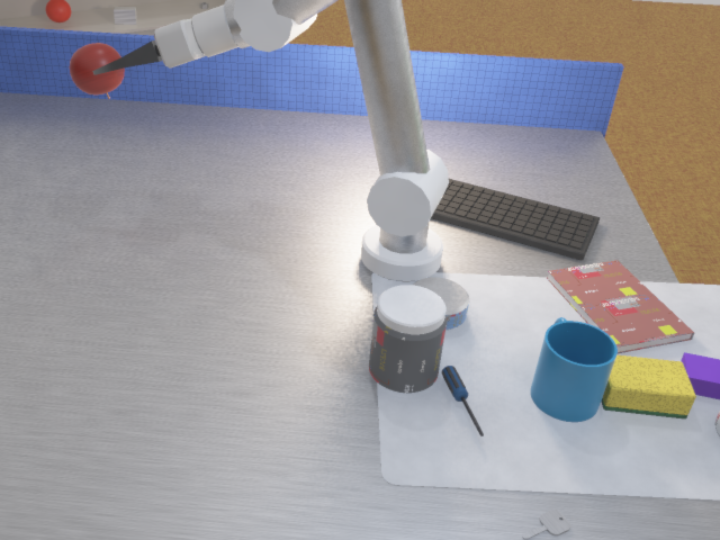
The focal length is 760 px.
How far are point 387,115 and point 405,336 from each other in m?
0.316

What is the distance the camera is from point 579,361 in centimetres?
97.3

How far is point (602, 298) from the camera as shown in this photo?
1119 millimetres

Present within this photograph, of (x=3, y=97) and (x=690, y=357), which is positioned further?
(x=3, y=97)

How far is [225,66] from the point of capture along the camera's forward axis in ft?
5.178

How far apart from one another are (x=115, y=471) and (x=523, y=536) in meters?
0.437

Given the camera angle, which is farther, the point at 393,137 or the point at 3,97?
the point at 3,97

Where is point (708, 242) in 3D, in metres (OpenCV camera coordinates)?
(1.171, -0.093, 2.650)

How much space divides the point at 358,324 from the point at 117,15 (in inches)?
64.01

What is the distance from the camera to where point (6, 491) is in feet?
2.581

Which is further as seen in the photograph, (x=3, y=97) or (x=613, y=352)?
(x=3, y=97)

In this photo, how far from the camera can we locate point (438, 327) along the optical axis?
2.968 feet

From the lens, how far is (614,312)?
1.094m

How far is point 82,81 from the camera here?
1.156 meters

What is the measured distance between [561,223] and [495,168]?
23.2 centimetres

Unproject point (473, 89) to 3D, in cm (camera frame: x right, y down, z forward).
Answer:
(23.2, -37.2, 159.1)

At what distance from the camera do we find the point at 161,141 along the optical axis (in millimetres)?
1478
